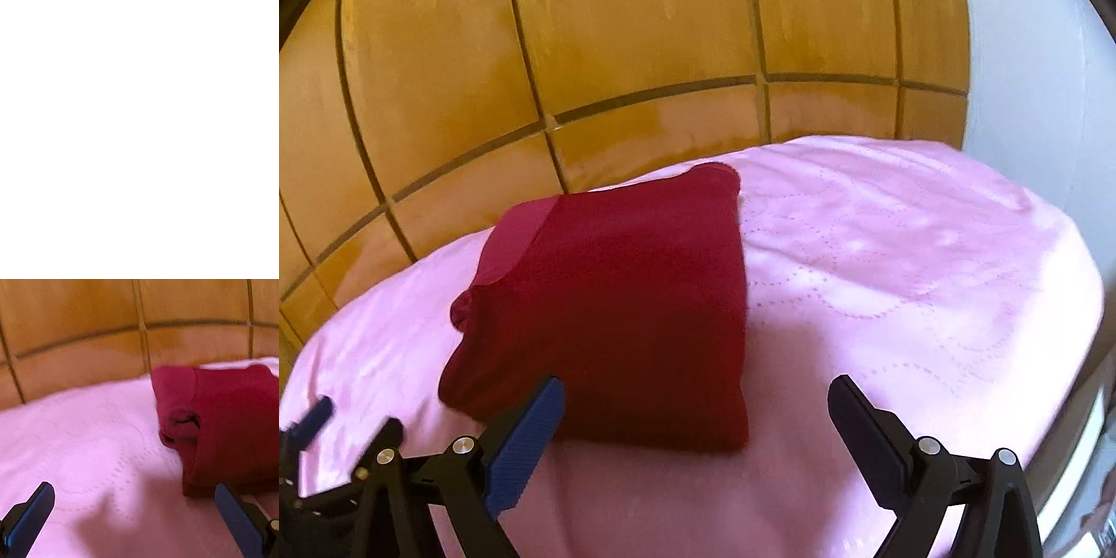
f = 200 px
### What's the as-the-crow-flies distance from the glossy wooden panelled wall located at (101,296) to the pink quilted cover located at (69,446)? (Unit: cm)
The distance is about 37.9 cm.

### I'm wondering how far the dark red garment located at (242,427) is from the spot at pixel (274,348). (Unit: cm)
Somewhere around 64.9 cm.

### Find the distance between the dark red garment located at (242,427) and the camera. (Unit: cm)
It's roughly 19.4 cm from the lens.

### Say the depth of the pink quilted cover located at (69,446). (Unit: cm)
Roughly 30.0 cm from the viewpoint.

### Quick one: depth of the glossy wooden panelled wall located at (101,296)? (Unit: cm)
42.6 cm, roughly.

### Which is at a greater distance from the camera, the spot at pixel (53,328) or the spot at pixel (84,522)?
The spot at pixel (53,328) is further away.

